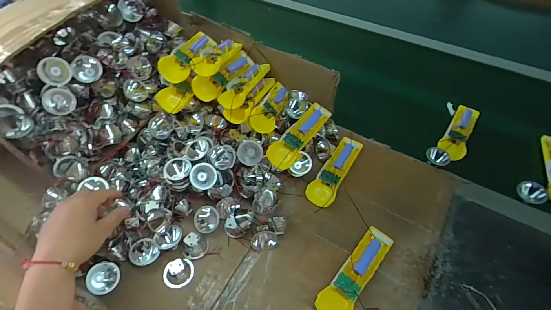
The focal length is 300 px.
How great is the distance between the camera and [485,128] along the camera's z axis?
507 mm

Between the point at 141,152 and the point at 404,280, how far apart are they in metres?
0.496

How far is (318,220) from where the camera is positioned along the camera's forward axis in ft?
1.671

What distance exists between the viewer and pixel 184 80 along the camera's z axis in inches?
20.69

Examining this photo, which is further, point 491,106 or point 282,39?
point 282,39

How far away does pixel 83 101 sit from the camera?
1.717 ft

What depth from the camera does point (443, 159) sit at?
1.697 feet

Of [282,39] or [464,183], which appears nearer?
[464,183]

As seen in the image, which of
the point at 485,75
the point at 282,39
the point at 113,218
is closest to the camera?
the point at 113,218

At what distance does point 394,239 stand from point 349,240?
6.8 centimetres

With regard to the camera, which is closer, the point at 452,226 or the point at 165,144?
the point at 452,226

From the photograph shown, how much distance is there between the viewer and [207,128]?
0.565 m

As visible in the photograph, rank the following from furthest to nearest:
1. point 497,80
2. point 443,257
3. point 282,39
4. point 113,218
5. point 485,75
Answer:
point 282,39, point 485,75, point 497,80, point 443,257, point 113,218

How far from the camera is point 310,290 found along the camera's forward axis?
449 mm

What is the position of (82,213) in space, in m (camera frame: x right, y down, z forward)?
(-0.234, 0.071, 0.363)

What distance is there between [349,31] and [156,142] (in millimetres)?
664

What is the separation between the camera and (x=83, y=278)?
0.423 metres

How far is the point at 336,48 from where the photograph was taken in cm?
95.1

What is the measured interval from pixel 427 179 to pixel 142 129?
1.718 feet

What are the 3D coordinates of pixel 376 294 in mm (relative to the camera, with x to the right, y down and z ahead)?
(147, 203, 433)

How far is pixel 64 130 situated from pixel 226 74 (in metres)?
0.283

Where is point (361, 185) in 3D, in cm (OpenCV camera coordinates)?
(18.4, 6.6, 63.7)

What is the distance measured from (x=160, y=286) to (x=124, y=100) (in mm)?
332
